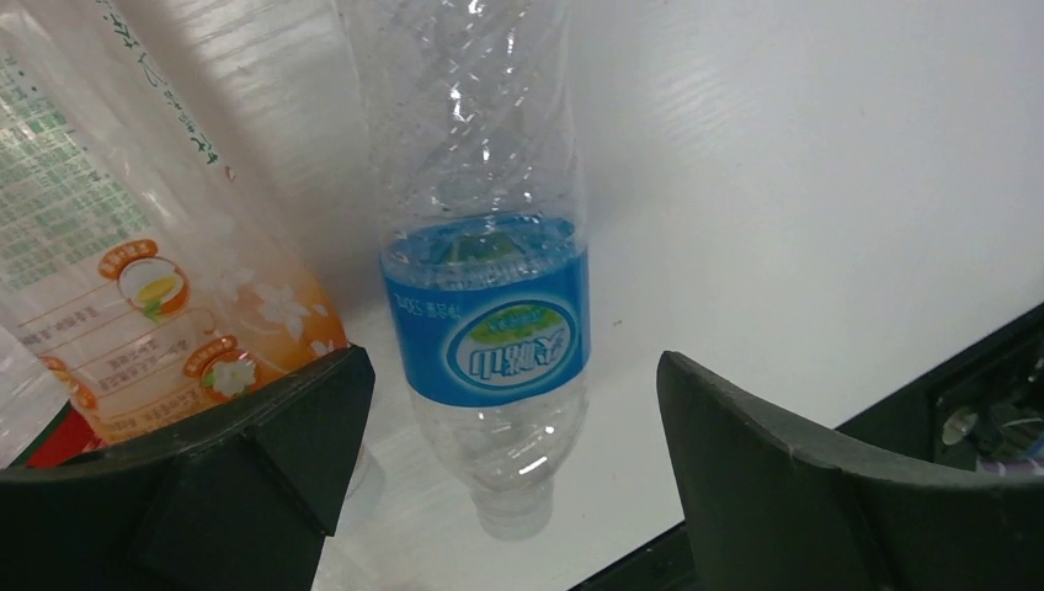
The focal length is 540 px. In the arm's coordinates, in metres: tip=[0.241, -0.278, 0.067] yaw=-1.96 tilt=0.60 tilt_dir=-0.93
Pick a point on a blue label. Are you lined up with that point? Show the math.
Blue label: at (486, 320)
Spot straight below the gripper: (509, 355)
Gap right in the image ≈ -0.006 m
Gap up in the image ≈ 0.012 m
Image right, in the arm's axes = (cos(yaw), sin(yaw)) = (cos(-1.96), sin(-1.96)) = (-0.379, -0.925)
Image up, in the arm's axes = (-sin(yaw), cos(yaw)) = (0.925, -0.379)
Move = gap right × image right + gap up × image up = -0.006 × (-0.379, -0.925) + 0.012 × (0.925, -0.379) = (0.013, 0.001) m
Target = tip + move = (0.241, -0.278) + (0.013, 0.001) = (0.254, -0.277) m
Distance to move = √(0.013² + 0.001²) = 0.013 m
Lined up (within 0.02 m)? 0.013 < 0.02, so yes
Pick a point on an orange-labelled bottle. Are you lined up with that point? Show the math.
Orange-labelled bottle: at (148, 308)
Spot straight below the gripper: (509, 355)
Gap right in the image ≈ -0.083 m
Gap up in the image ≈ 0.028 m
Image right, in the arm's axes = (cos(yaw), sin(yaw)) = (cos(-1.96), sin(-1.96)) = (-0.379, -0.925)
Image up, in the arm's axes = (-sin(yaw), cos(yaw)) = (0.925, -0.379)
Move = gap right × image right + gap up × image up = -0.083 × (-0.379, -0.925) + 0.028 × (0.925, -0.379) = (0.057, 0.066) m
Target = tip + move = (0.241, -0.278) + (0.057, 0.066) = (0.298, -0.212) m
Distance to move = √(0.057² + 0.066²) = 0.087 m
Lined up (within 0.02 m)? 0.087 ≥ 0.02, so no
